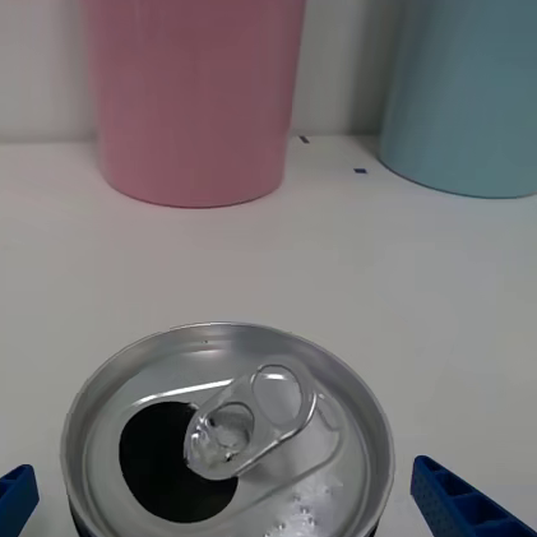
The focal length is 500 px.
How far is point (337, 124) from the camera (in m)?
0.506
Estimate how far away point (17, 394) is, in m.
0.217
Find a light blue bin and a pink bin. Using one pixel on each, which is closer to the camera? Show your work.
Light blue bin: pixel (463, 97), depth ≈ 36.9 cm
Pink bin: pixel (193, 60), depth ≈ 30.8 cm
Comparison: 30.8 < 36.9
Answer: pink bin
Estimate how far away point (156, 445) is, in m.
0.083
